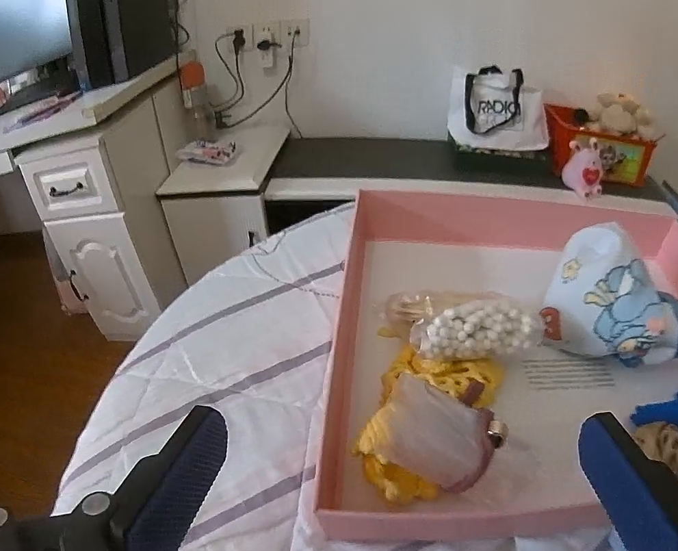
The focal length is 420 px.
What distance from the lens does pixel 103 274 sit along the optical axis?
4.220ft

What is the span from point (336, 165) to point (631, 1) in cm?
118.8

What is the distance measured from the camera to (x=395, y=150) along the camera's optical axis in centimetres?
146.6

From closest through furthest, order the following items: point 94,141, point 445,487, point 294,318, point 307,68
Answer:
point 445,487
point 294,318
point 94,141
point 307,68

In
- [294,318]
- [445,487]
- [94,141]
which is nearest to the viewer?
[445,487]

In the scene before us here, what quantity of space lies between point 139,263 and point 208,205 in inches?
10.98

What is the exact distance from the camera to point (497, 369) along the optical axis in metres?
0.29

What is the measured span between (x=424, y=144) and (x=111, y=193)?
1.04 metres

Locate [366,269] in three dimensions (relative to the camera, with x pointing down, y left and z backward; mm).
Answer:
(-5, -24, -395)

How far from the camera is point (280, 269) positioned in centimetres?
41.0

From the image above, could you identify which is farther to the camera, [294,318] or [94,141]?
[94,141]

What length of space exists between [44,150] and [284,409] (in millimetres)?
1168

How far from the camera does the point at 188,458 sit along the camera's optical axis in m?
0.09

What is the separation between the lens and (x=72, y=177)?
1.05 m

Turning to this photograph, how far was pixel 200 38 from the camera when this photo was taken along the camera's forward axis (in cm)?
132.4

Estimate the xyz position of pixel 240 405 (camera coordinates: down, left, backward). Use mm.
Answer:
(90, 71, -295)

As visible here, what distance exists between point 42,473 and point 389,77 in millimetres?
1746

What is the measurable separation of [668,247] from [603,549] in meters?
0.34

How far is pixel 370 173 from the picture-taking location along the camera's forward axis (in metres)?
1.33

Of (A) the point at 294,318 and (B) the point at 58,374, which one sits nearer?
(A) the point at 294,318

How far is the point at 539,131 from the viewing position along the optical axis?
4.370ft

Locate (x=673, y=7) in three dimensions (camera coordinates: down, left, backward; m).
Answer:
(-0.978, -1.114, -0.968)

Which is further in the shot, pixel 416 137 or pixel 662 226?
pixel 416 137
